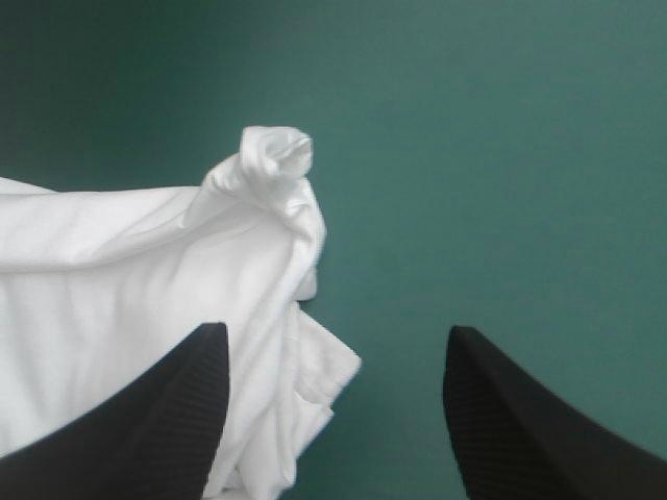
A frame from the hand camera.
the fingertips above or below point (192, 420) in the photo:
above
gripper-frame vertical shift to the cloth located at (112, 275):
down 3.8 cm
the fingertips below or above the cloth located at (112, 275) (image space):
below
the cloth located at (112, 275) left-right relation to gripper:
left
